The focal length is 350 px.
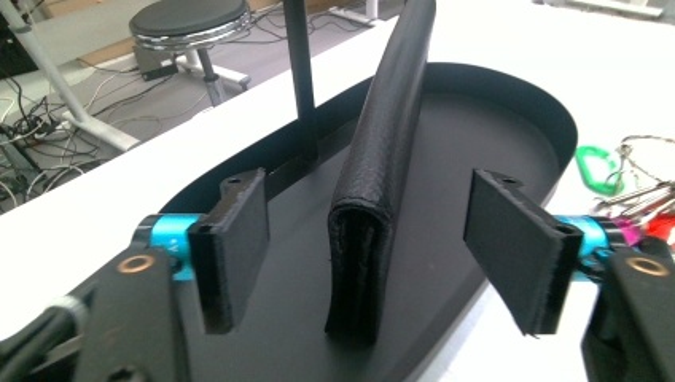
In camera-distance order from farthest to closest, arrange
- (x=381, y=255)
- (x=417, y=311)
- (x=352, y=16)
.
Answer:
(x=352, y=16)
(x=417, y=311)
(x=381, y=255)

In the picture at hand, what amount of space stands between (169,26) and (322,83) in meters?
0.699

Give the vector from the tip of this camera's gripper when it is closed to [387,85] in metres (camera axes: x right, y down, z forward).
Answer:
(0.011, -0.050, 0.026)

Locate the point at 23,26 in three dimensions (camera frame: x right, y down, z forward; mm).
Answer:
(-1054, -552, 1154)

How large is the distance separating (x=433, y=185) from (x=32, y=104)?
2.095 meters

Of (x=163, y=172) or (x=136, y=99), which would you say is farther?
(x=136, y=99)

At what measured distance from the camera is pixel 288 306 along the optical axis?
0.176 meters

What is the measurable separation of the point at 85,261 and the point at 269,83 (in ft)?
0.828

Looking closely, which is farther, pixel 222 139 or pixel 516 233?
pixel 222 139

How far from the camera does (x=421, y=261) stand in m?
0.189

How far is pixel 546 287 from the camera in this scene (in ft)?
0.241

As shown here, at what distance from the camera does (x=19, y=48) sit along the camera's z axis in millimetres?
1810

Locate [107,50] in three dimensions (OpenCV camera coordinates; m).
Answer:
(-1.291, -0.790, 1.921)

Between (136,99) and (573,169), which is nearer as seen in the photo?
(573,169)

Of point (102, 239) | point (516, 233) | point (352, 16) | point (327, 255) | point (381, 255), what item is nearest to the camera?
point (516, 233)

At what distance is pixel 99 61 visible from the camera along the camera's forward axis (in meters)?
1.922

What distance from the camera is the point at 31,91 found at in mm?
1726

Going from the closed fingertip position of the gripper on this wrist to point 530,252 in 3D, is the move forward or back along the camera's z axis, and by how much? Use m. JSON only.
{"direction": "back", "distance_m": 0.036}

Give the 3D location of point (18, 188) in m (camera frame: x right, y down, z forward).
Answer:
(-1.115, -0.008, 1.197)

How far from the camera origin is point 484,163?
0.242 m

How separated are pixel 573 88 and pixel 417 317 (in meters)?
0.266

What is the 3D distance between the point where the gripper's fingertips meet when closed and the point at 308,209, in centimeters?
11.1

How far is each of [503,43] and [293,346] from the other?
0.377 meters

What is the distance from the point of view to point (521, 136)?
25.9 centimetres

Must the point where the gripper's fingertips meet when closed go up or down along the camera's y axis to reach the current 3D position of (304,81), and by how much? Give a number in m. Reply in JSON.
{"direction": "up", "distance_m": 0.074}

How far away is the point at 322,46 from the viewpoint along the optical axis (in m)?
1.905
